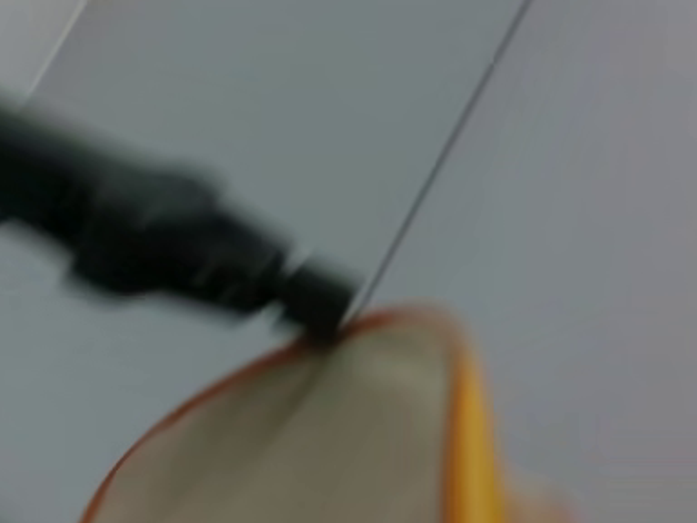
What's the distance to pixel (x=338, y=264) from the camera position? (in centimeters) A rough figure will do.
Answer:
74cm
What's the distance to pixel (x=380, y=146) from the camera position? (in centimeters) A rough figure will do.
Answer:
76cm
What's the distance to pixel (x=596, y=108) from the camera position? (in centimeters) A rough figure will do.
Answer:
70cm
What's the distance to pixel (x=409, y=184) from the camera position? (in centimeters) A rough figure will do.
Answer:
73cm
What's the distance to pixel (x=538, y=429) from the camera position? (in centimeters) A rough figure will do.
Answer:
64cm
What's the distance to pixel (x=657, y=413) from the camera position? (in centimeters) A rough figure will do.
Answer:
62cm
